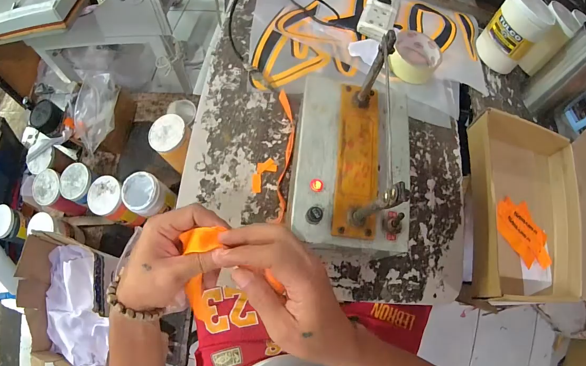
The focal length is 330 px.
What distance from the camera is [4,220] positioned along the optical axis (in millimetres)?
608

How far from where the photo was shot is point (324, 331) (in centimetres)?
24.9

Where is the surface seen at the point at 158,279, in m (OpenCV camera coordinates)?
(-0.120, 0.085, 0.263)

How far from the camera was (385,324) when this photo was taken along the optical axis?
21.85 inches

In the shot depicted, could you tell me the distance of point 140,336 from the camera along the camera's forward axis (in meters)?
0.291

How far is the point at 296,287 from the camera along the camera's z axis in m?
0.238

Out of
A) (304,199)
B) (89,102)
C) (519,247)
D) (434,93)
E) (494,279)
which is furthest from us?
(89,102)

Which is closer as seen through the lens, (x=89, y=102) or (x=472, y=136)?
(x=472, y=136)

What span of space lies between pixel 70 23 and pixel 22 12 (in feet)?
0.427

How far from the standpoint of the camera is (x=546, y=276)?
16.23 inches

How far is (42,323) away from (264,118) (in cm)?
69.6

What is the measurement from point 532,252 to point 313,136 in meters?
0.417

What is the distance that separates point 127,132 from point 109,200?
317mm

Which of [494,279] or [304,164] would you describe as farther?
[494,279]

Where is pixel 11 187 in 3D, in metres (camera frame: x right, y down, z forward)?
(-0.873, -0.007, 0.735)

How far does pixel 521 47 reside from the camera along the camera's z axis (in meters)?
0.433

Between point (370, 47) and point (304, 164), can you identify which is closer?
point (304, 164)

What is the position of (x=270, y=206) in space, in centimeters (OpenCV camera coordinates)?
(-3.0, 3.0, 42.2)

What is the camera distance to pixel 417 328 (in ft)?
1.877

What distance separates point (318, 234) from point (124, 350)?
0.242m

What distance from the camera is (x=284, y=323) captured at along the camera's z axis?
0.804 feet

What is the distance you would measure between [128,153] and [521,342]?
5.764ft

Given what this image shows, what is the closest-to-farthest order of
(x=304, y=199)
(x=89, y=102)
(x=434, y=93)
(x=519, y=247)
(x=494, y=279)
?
(x=304, y=199) → (x=494, y=279) → (x=519, y=247) → (x=434, y=93) → (x=89, y=102)
